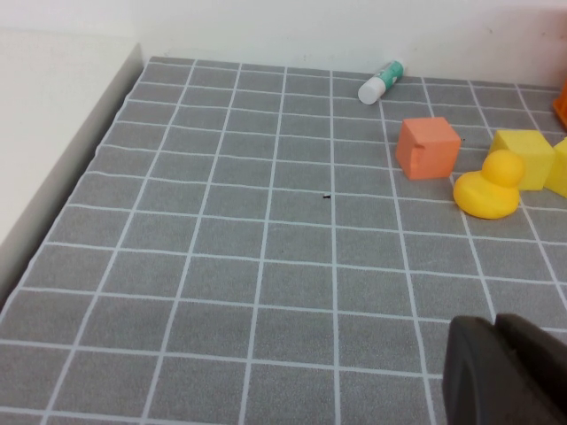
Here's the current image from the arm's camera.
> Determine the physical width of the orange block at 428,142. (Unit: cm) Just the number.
5.1
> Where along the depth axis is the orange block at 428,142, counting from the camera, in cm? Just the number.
42.1
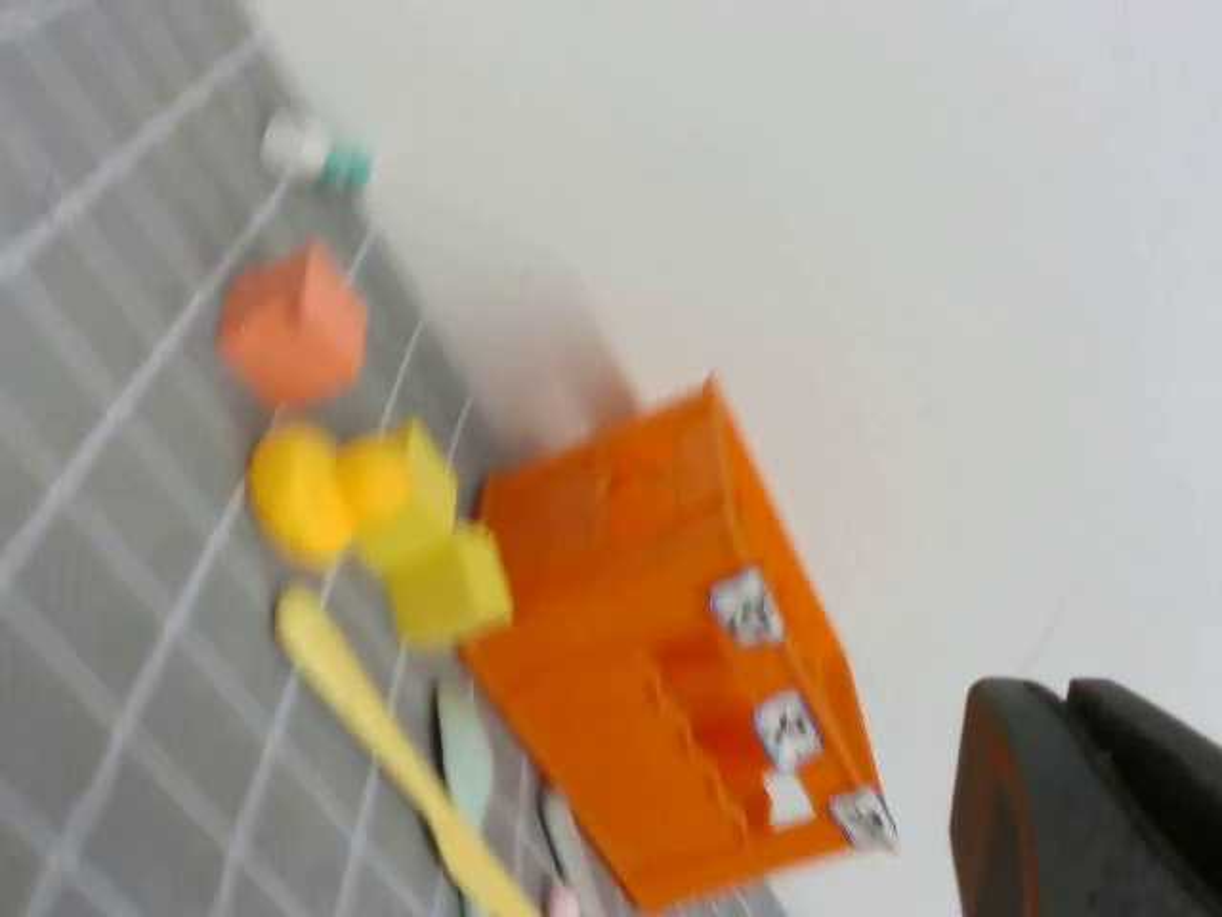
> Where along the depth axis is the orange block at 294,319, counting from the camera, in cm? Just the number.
40.3
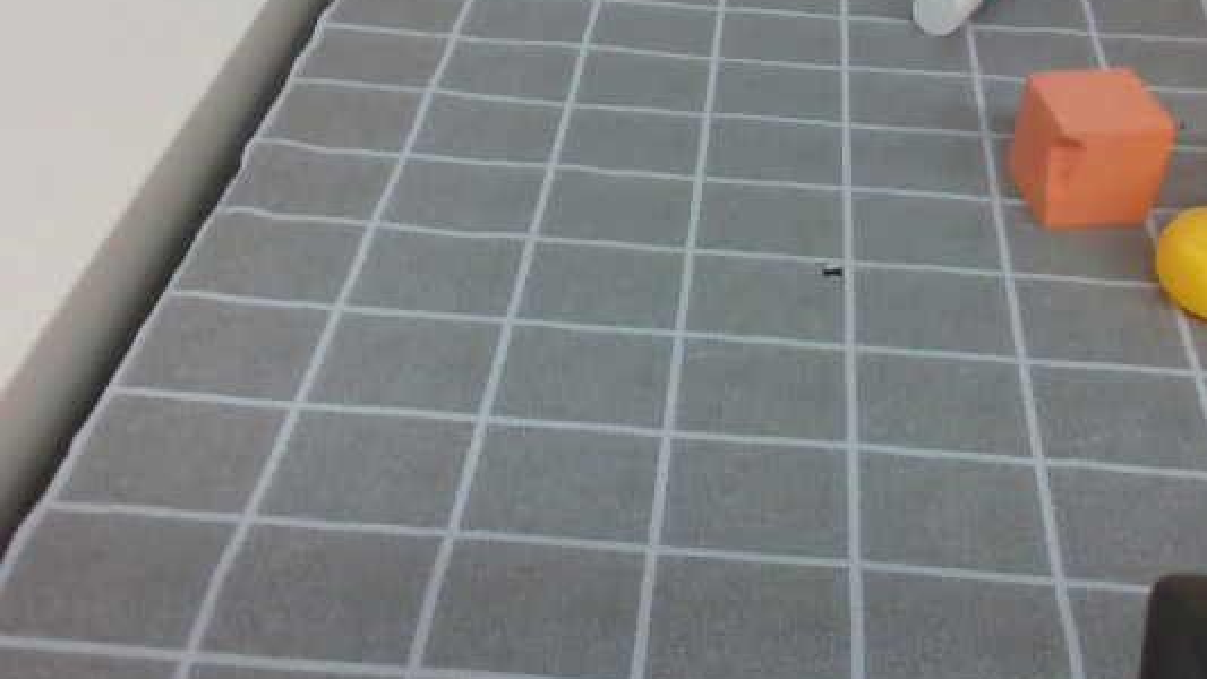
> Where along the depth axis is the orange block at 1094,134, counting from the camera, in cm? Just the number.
42.2
